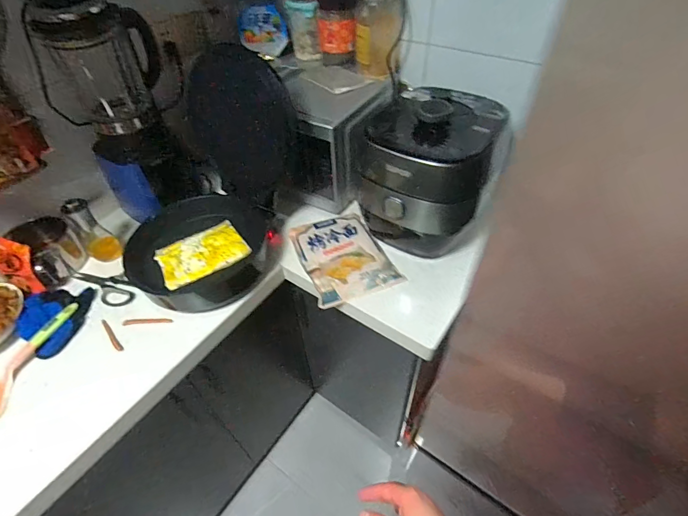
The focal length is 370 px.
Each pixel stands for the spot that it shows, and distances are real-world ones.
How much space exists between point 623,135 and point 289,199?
69.4 centimetres

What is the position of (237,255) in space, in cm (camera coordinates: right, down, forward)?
(-24.2, -0.5, 82.8)

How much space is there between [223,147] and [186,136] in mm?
86

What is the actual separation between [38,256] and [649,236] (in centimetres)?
112.8

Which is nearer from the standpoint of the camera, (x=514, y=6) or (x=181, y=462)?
(x=514, y=6)

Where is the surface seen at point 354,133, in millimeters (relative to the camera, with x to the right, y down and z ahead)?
(24, -292, 858)

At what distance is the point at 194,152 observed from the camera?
34.97 inches

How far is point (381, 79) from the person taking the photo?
0.958 meters

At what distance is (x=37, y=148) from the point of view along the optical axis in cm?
78.0

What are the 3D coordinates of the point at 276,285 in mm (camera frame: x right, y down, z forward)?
(-163, 67, 878)

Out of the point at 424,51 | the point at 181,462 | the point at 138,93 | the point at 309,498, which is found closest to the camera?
the point at 138,93

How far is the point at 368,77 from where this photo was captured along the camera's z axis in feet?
3.175

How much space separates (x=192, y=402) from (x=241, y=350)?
24.4 centimetres

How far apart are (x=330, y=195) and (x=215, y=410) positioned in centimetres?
94.0

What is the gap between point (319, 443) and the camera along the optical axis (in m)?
1.494

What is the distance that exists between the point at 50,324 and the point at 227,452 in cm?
85.4

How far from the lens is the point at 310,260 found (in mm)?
862

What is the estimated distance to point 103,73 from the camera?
747mm

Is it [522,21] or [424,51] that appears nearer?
[522,21]

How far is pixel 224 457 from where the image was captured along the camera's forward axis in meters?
1.339

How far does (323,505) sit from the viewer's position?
1412 millimetres

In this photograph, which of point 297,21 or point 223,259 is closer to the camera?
point 223,259

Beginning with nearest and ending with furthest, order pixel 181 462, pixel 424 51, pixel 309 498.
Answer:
pixel 424 51, pixel 181 462, pixel 309 498
